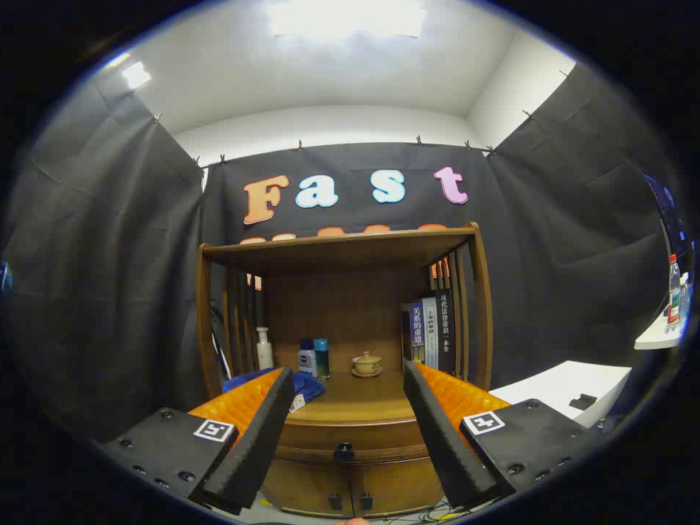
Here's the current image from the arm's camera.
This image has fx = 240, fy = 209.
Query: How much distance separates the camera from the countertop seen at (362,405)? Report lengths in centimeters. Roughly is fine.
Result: 45 cm
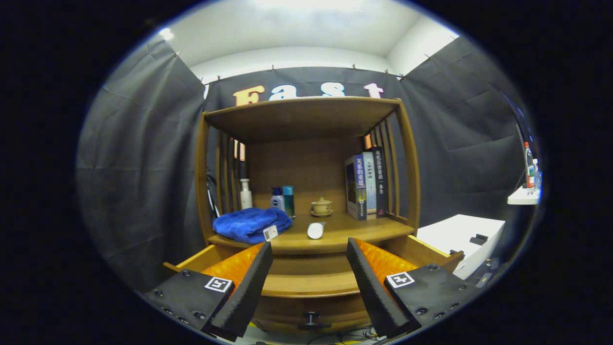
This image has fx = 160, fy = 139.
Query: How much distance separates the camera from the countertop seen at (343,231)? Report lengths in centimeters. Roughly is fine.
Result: 41 cm
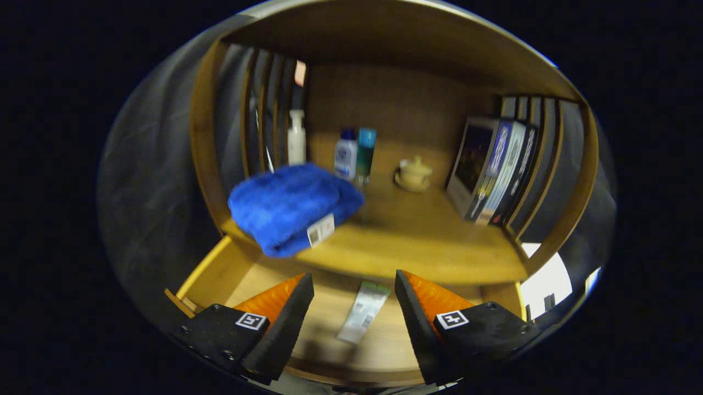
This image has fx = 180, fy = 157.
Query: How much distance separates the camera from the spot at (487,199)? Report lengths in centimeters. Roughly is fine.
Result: 30 cm
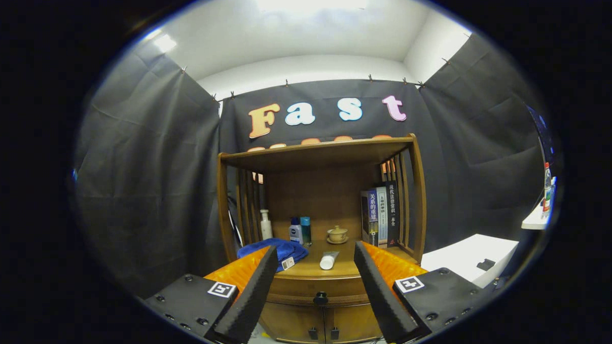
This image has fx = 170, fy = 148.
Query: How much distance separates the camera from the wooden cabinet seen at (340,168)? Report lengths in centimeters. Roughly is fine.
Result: 78 cm
